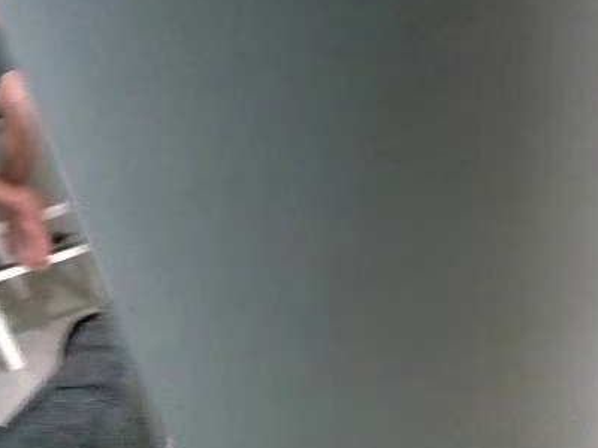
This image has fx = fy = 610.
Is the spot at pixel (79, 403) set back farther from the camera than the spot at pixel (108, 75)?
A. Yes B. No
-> A.
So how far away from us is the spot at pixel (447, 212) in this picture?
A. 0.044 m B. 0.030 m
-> A.
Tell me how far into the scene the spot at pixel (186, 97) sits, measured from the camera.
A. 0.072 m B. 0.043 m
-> B.
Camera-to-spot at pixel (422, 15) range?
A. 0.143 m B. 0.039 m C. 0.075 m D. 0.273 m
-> B.
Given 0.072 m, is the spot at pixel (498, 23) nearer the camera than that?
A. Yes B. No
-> A.
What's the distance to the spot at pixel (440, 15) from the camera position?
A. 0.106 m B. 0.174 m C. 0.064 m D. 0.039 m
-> D.
